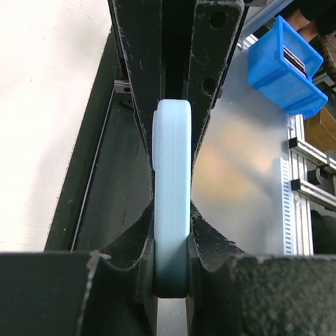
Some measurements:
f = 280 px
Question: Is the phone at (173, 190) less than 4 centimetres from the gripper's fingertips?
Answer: no

